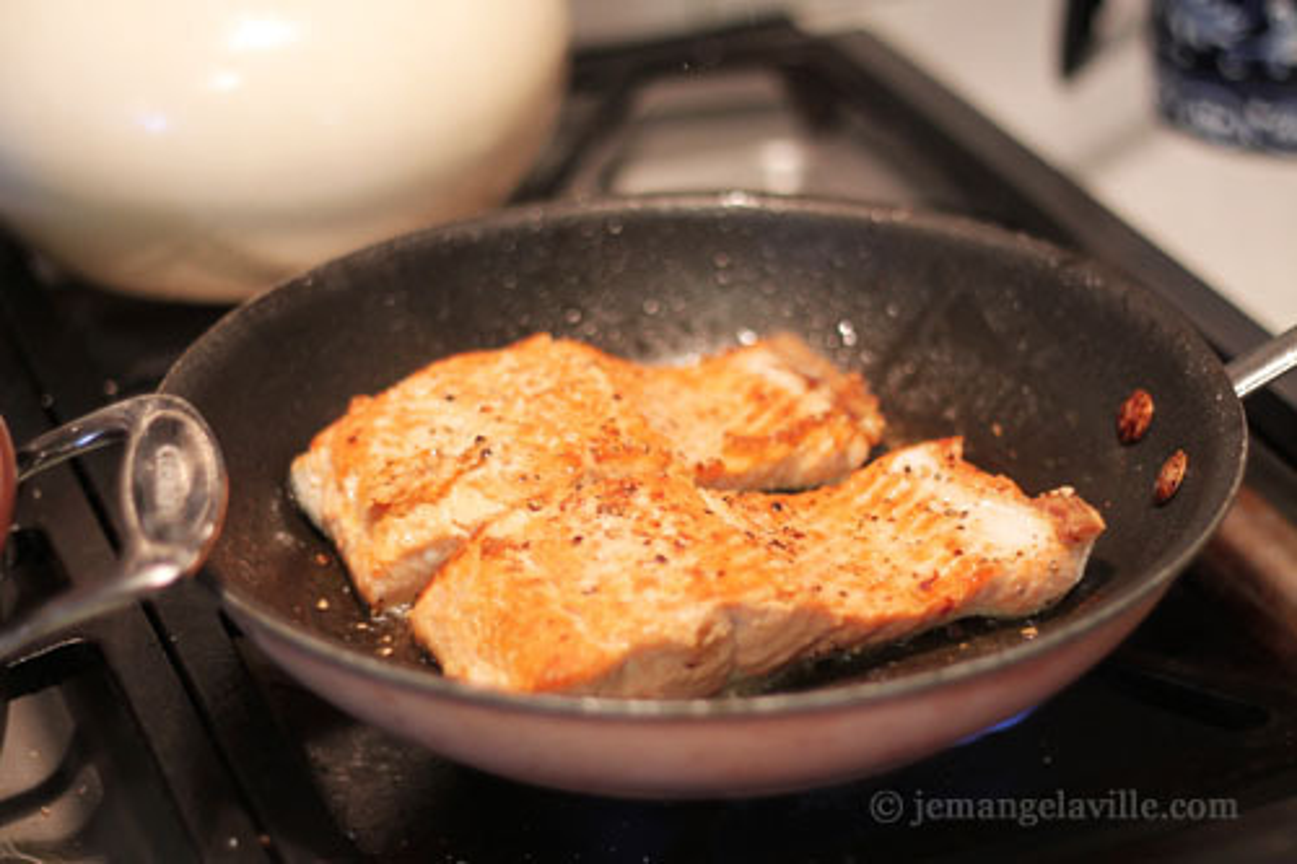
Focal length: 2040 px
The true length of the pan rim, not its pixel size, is 9.6 inches.
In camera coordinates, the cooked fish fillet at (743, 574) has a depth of 20.6 inches.
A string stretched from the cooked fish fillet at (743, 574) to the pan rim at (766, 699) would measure 2.8 inches.
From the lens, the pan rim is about 17.9 inches away.
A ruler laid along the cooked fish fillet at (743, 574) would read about 7.2 inches.
